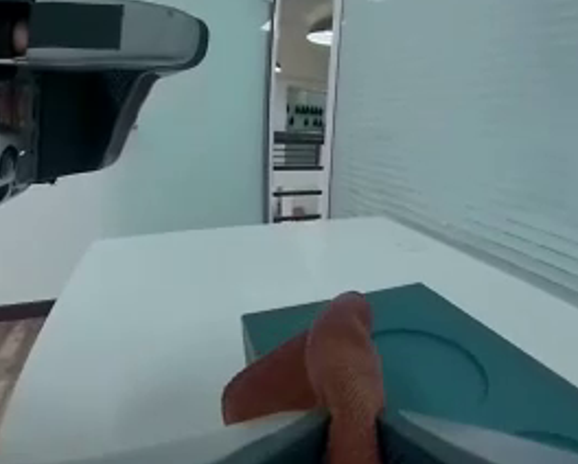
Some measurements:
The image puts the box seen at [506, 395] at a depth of 13.7 centimetres.
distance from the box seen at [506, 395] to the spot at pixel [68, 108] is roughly 28.1 centimetres
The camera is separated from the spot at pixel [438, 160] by 61.0 centimetres.
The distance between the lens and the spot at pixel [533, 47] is 37.7 centimetres.
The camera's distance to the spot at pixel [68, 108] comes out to 16.6 centimetres.
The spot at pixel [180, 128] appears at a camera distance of 179.6 centimetres.
